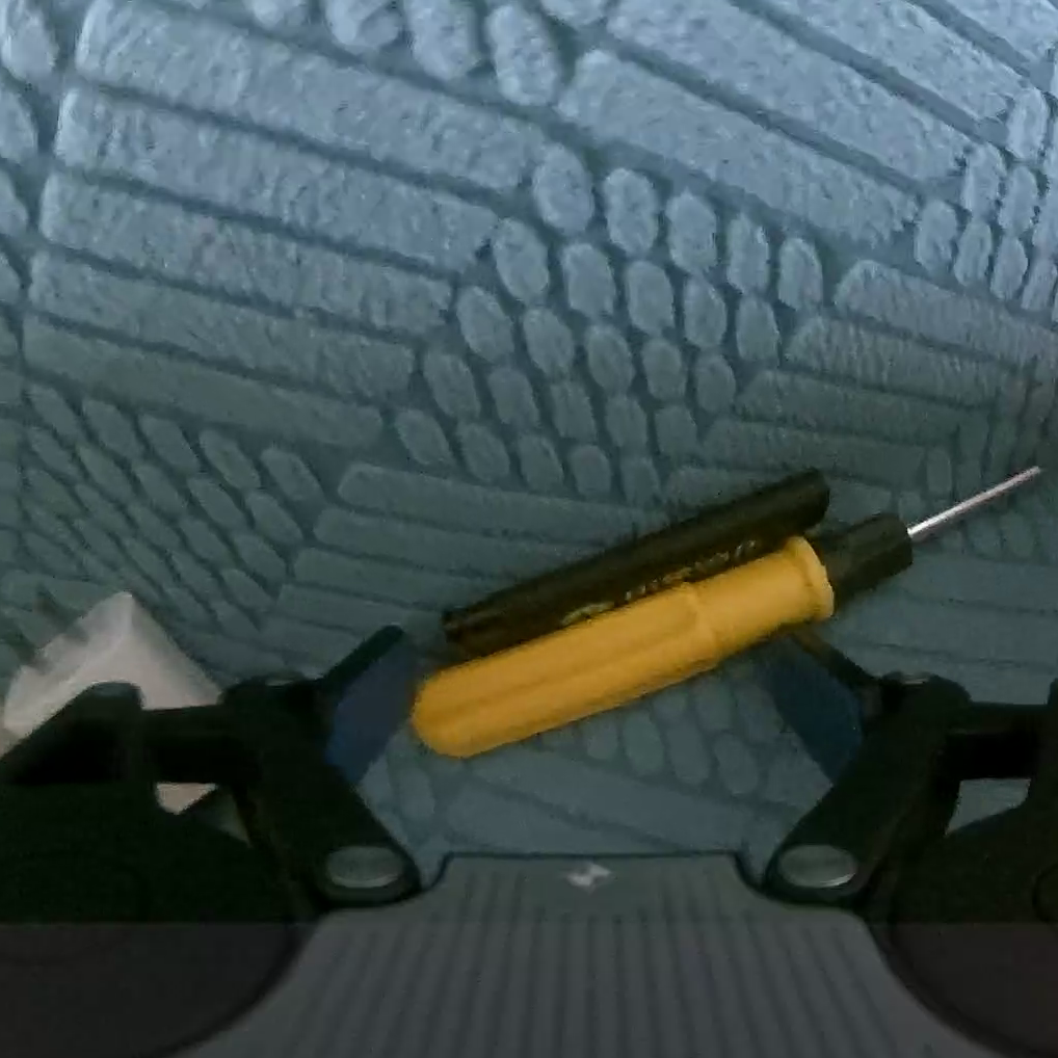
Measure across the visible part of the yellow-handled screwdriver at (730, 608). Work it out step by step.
Physical size ~ 1.7 cm
Edge pixels: (718, 575), (746, 648)
Apparent size = sqrt((746 - 718)**2 + (648 - 575)**2) = 78 px
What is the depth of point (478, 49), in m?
0.091
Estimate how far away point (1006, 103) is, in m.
0.112
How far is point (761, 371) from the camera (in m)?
0.147
